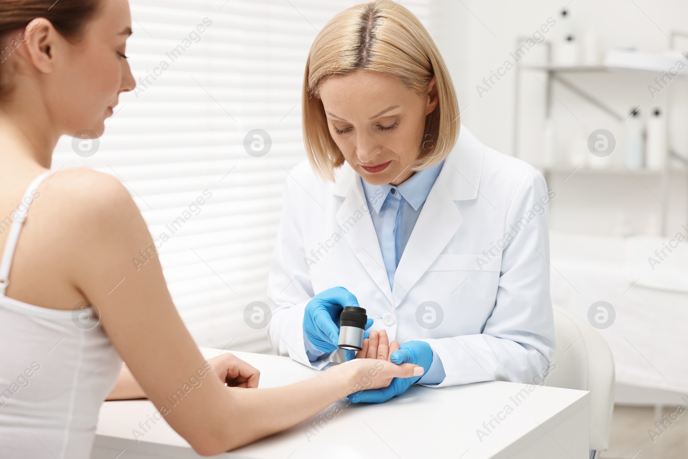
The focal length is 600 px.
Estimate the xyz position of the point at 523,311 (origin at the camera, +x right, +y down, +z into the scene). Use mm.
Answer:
(360, 164, 1197)

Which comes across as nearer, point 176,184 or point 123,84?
point 123,84

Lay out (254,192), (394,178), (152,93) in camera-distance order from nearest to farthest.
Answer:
1. (394,178)
2. (152,93)
3. (254,192)

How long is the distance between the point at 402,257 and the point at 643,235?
2.26 m

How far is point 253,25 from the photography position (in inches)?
90.0

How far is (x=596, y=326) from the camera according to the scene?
2350 millimetres

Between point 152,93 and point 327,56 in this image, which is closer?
point 327,56

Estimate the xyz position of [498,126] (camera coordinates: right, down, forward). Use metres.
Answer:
(0.92, -0.61, 3.56)

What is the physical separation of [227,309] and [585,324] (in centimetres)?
134

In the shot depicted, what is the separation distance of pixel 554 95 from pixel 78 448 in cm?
318

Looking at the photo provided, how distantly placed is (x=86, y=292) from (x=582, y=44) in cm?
315

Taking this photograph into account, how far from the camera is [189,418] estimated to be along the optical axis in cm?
73

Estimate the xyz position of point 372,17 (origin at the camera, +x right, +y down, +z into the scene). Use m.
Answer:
(0.06, -0.43, 1.20)

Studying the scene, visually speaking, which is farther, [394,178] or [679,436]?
[679,436]

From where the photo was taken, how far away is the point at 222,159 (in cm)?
222

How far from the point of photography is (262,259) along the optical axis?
94.0 inches

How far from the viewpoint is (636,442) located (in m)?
2.40

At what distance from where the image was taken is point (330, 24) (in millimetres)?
1241

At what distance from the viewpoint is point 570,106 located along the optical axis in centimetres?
329

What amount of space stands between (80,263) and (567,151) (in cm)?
308

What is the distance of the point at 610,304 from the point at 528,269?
4.14 ft

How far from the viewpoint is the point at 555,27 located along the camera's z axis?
10.5 feet

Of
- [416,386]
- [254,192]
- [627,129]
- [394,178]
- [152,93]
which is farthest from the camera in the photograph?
[627,129]
